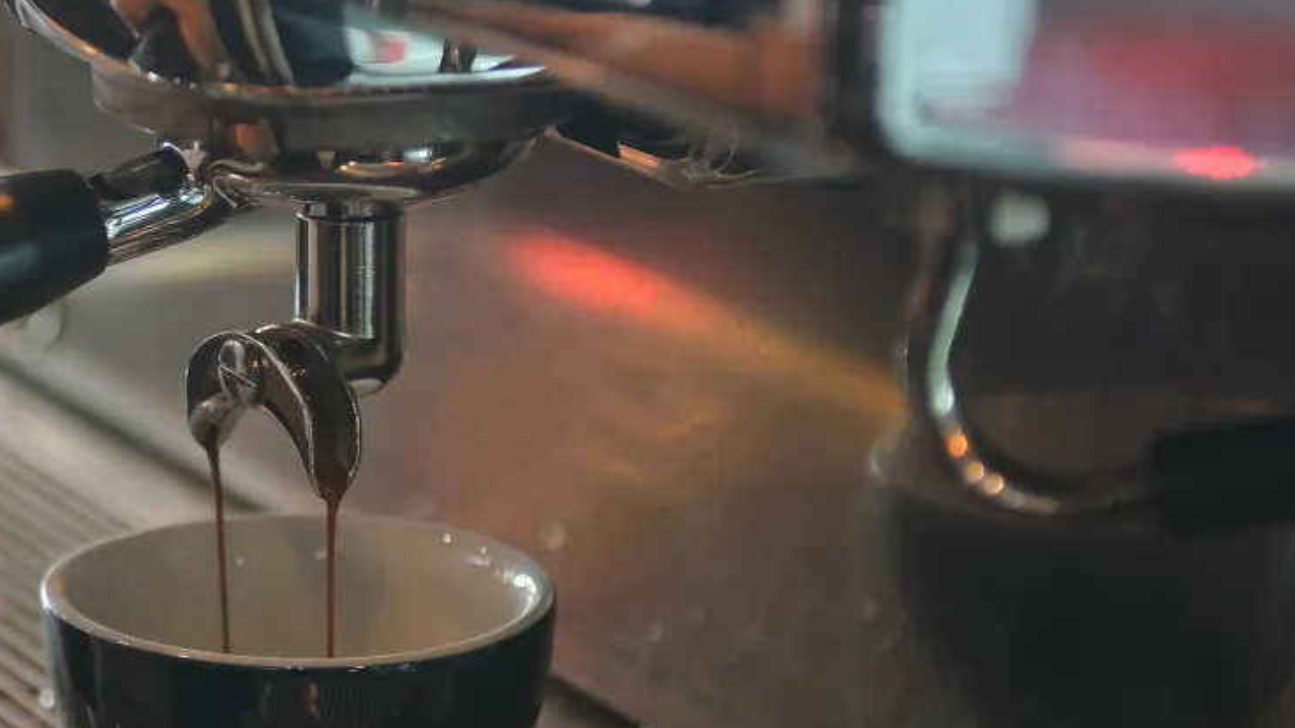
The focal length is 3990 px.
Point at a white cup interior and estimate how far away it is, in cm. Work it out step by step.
Position in the image: (288, 589)
Edge pixels: (46, 589), (550, 589)
Size in the image = 550 - 46 = 504 px
Physical size ≈ 8.7 cm
Depth = focal length × physical size / size in the image = 3990 × 8.7 / 504 = 68.9 cm
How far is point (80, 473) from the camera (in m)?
0.876
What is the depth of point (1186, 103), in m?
0.468
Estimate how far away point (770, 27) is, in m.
0.490
